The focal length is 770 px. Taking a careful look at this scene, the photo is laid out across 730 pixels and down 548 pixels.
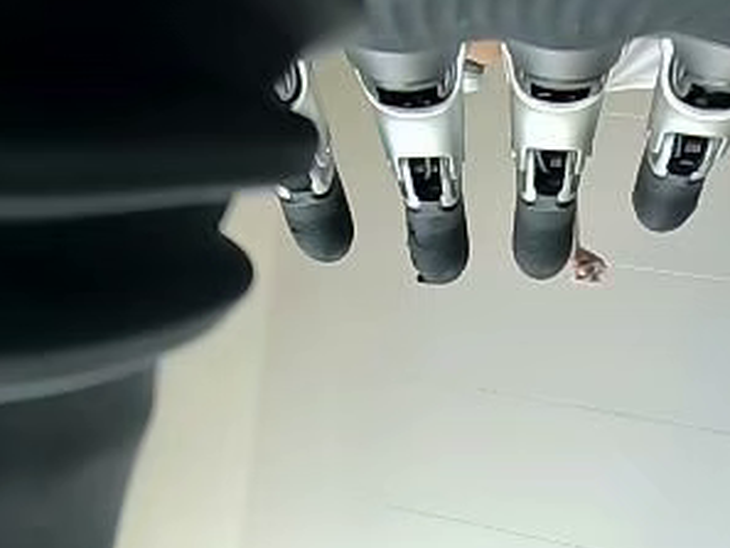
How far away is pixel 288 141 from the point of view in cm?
7.1

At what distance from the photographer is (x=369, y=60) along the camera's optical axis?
0.12 m

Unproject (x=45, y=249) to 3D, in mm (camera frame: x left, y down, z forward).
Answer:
(22, -1, 57)

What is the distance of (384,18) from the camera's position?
87 millimetres

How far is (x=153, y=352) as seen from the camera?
63 mm

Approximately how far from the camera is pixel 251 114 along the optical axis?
0.215 ft

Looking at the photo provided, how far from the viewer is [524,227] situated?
176 mm

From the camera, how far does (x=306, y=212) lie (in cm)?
20.6

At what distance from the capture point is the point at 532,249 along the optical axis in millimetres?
182

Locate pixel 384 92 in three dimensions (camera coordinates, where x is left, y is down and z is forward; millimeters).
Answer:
(-4, -30, 136)

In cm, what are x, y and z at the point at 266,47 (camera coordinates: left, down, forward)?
(0.7, -1.7, 6.5)

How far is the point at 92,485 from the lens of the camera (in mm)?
61
